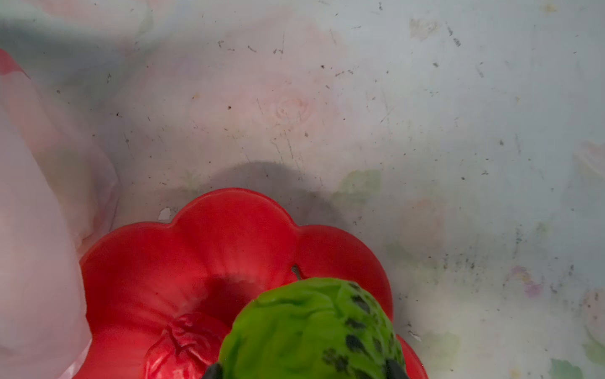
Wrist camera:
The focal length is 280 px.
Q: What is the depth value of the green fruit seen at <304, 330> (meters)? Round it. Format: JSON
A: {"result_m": 0.08}
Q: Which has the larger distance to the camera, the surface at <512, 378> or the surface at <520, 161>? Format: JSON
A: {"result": "surface at <520, 161>"}
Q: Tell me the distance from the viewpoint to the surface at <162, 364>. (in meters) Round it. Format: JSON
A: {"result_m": 0.16}
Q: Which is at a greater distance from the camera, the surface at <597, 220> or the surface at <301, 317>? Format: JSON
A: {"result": "surface at <597, 220>"}
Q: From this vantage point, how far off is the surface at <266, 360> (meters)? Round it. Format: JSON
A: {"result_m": 0.08}
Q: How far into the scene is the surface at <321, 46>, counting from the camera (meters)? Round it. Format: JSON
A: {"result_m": 0.29}
